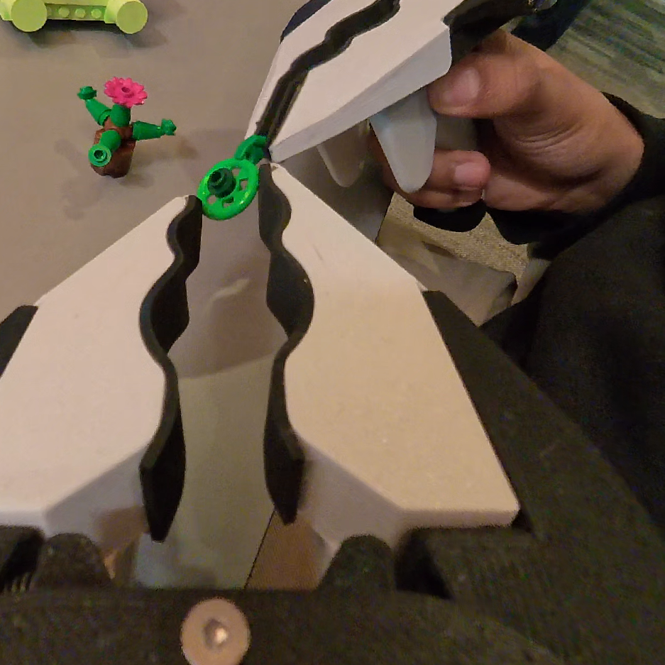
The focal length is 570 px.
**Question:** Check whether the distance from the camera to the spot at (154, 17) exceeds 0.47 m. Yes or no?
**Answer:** no

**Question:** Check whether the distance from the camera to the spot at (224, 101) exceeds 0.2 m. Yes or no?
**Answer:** yes

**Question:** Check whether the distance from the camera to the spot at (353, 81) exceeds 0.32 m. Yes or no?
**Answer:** no

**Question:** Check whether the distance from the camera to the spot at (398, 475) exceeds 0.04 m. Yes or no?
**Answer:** yes

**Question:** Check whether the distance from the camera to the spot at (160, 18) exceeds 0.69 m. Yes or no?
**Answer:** no

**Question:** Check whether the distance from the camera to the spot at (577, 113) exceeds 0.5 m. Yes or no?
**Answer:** no

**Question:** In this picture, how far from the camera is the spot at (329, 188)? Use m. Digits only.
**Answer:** 0.263

